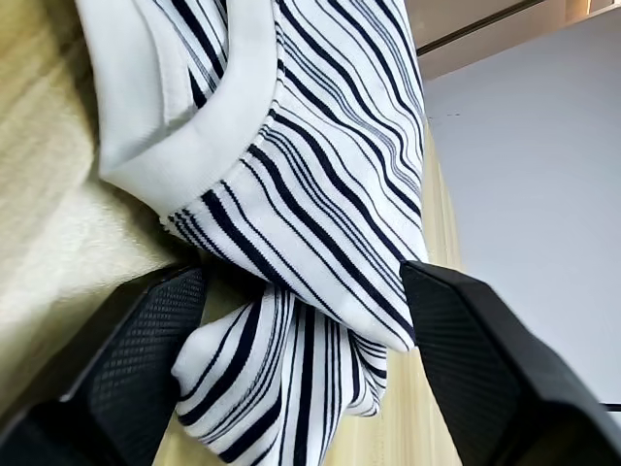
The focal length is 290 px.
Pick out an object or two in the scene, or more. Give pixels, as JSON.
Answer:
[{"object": "pale wall", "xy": [543, 194]}]

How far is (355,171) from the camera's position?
127 millimetres

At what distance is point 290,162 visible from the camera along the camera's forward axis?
0.340 ft

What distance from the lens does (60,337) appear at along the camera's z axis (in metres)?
0.068

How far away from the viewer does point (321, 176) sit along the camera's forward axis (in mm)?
112

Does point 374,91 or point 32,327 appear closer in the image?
point 32,327

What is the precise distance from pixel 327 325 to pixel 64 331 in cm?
8.4

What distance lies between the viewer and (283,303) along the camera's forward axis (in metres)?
0.098

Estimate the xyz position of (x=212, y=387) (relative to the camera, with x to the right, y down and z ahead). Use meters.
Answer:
(-0.025, 0.036, 0.078)

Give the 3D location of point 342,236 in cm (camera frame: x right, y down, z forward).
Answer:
(1.2, -0.5, 11.1)

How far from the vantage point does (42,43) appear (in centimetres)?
7.4

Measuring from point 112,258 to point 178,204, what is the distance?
2.2cm

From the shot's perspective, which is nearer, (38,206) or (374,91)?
(38,206)

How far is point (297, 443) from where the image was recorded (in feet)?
0.325

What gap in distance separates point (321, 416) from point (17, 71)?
0.135m

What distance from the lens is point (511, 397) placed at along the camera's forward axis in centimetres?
5.3
